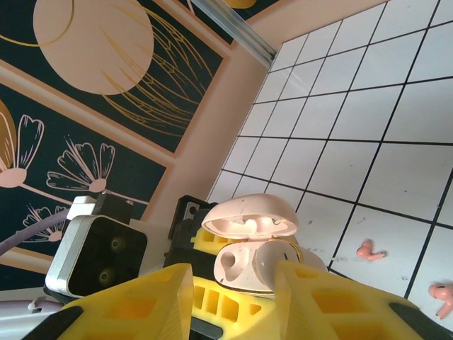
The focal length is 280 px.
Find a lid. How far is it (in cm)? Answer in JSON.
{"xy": [258, 216], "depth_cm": 12.5}
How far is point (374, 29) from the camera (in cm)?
52.5
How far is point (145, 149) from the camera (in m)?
0.725
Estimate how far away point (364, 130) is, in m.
0.443
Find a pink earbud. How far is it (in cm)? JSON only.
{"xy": [441, 292], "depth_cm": 27.9}
